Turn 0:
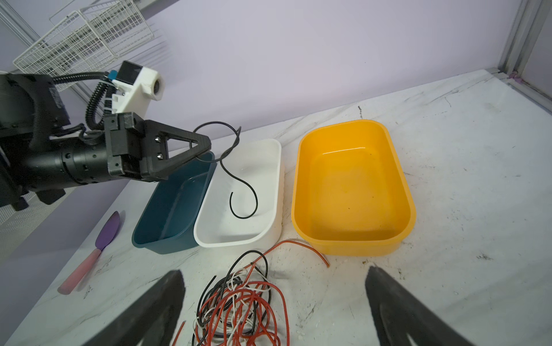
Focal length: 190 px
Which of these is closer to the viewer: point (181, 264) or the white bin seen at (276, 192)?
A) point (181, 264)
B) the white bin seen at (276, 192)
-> B) the white bin seen at (276, 192)
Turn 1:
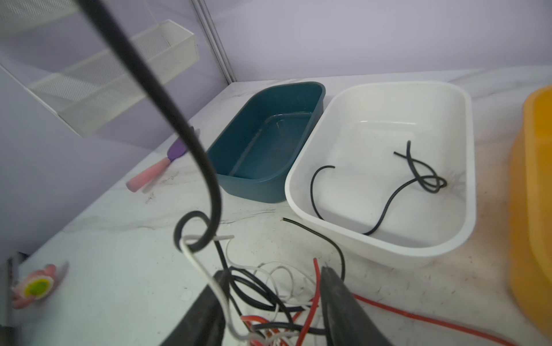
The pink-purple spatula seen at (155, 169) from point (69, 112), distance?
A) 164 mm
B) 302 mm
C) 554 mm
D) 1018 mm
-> A) 164 mm
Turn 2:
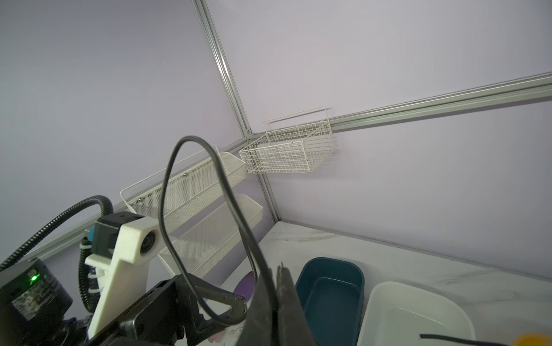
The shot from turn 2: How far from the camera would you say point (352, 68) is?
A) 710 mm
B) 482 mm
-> B) 482 mm
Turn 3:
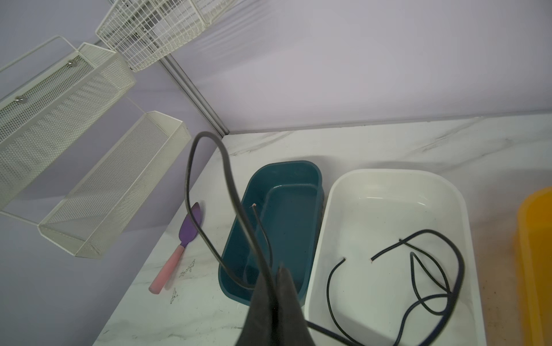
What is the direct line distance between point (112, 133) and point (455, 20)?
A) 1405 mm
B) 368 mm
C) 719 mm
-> C) 719 mm
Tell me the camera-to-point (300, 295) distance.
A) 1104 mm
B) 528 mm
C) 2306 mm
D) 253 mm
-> D) 253 mm
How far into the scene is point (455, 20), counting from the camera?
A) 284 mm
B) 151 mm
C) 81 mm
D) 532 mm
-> A) 284 mm
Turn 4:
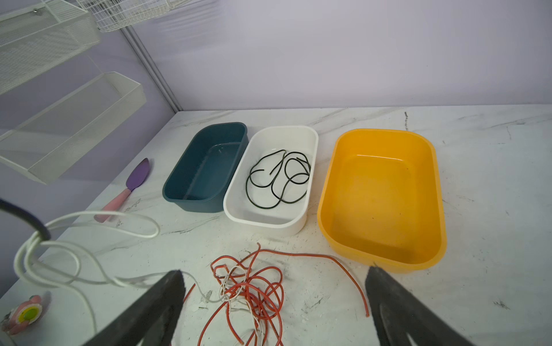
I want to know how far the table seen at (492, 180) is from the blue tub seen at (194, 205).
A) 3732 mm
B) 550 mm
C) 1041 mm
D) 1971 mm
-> B) 550 mm
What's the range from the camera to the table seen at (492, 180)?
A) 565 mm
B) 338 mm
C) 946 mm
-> B) 338 mm
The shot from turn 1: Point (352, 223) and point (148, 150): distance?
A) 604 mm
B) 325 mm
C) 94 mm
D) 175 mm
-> A) 604 mm
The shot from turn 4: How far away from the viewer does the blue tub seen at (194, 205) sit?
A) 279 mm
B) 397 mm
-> B) 397 mm
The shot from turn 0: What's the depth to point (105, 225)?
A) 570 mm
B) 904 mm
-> A) 570 mm
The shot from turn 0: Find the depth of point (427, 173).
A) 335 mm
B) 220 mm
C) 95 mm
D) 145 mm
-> A) 335 mm
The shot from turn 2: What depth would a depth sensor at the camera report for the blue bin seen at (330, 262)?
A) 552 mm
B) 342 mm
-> A) 552 mm
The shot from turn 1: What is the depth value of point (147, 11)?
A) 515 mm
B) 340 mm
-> A) 515 mm
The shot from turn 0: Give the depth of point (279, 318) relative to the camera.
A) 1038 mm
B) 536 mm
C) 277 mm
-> C) 277 mm
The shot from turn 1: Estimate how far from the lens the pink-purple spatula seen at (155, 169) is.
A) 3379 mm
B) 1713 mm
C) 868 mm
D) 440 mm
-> D) 440 mm
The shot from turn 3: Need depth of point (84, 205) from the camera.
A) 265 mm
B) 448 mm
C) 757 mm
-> B) 448 mm
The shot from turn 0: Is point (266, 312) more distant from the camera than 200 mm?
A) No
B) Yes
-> B) Yes
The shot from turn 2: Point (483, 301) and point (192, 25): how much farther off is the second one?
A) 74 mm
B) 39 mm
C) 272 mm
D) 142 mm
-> C) 272 mm
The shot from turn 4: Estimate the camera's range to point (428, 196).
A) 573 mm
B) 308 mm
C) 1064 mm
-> B) 308 mm
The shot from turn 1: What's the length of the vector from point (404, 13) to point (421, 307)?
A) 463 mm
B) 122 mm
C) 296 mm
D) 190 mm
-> A) 463 mm
